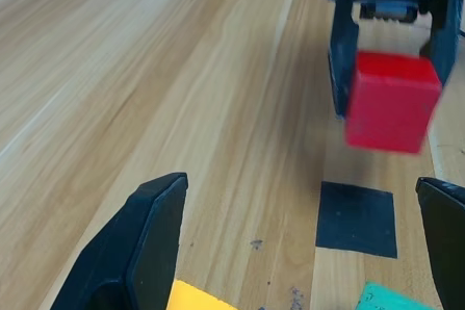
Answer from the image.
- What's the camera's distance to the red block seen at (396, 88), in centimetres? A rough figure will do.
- Looks like 21 centimetres.
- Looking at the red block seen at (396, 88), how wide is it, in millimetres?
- My estimate is 43 millimetres.
